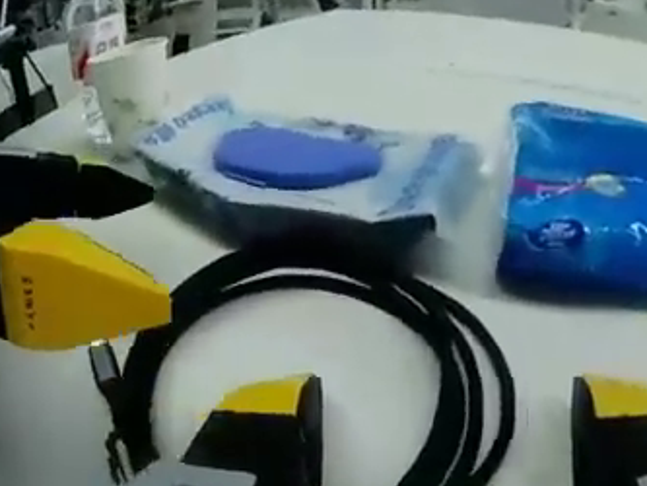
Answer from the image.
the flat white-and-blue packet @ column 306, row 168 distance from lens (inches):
8.7
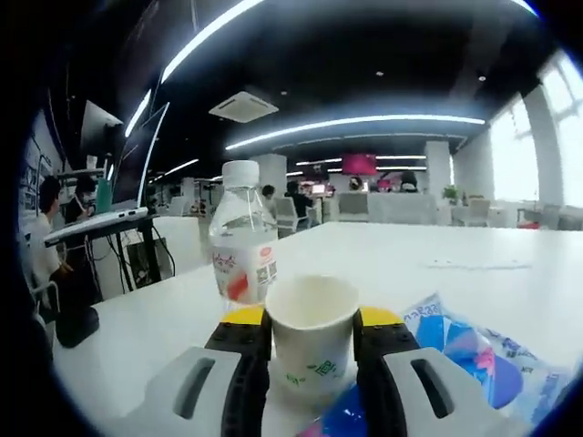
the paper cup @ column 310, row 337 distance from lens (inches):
3.2
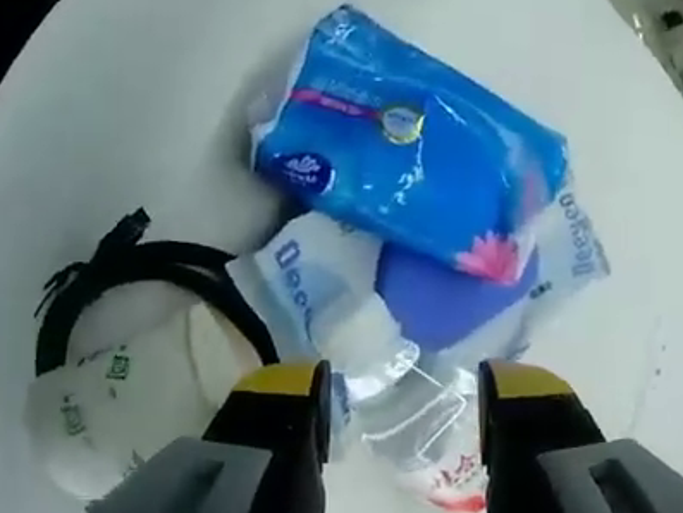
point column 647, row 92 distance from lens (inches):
13.2
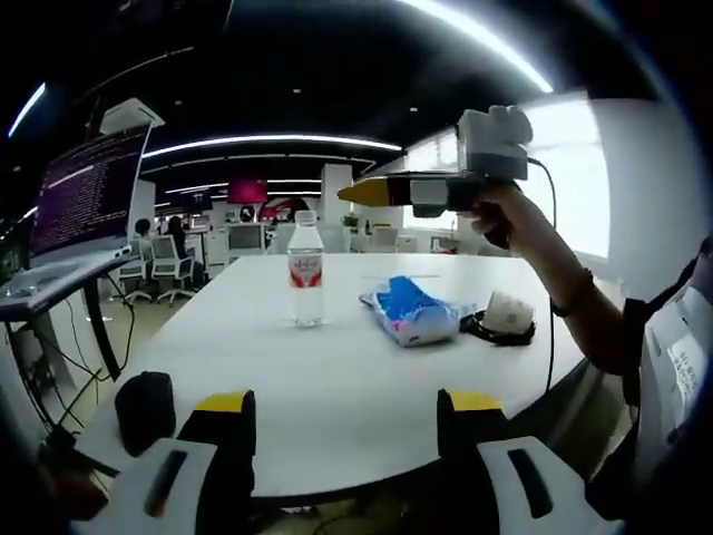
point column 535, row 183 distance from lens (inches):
75.9
